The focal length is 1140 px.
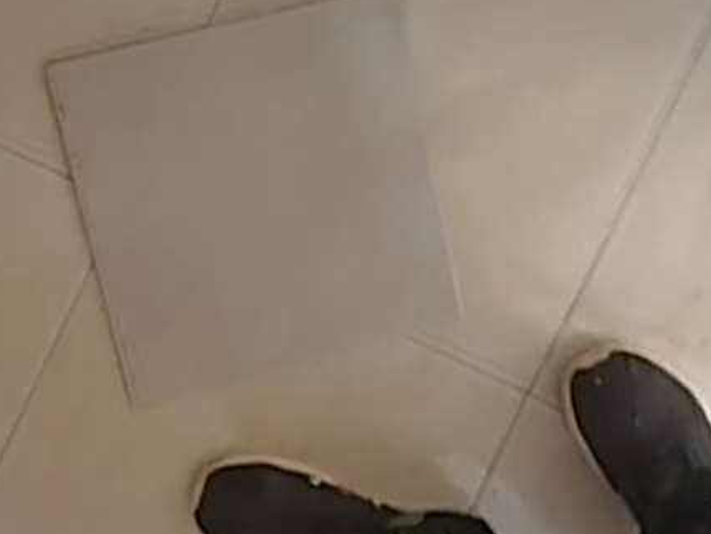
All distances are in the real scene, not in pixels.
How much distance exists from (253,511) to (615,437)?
345 mm

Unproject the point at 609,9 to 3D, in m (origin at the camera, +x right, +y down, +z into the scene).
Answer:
(0.240, -0.246, 1.097)

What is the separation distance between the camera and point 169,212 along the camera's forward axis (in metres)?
1.04

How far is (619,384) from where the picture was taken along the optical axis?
110.2cm

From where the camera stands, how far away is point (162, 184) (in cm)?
103.2

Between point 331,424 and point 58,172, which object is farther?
point 331,424

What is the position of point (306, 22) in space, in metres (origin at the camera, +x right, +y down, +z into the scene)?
(-0.044, -0.222, 1.027)

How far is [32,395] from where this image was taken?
41.56 inches

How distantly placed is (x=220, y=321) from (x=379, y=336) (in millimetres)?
153

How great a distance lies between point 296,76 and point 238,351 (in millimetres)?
264

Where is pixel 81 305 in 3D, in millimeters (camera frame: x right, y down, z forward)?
(-251, 35, 1038)

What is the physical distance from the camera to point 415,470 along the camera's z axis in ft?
3.72

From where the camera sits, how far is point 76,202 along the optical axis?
1.01 meters

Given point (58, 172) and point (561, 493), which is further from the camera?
point (561, 493)

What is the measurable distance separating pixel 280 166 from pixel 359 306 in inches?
6.12

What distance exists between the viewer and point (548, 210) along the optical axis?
44.21 inches

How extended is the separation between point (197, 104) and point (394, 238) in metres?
0.23

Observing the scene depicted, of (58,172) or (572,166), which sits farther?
(572,166)

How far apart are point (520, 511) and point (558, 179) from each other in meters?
0.34

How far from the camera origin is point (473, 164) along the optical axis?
1095mm

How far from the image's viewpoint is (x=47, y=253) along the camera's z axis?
102.7 cm
